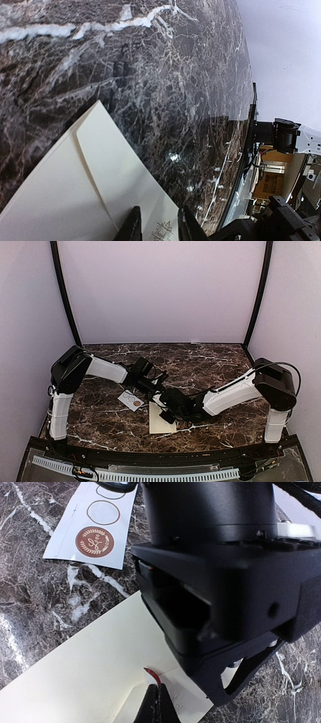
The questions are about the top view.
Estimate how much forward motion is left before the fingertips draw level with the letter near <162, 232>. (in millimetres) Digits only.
8
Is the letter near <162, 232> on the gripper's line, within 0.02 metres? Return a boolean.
false
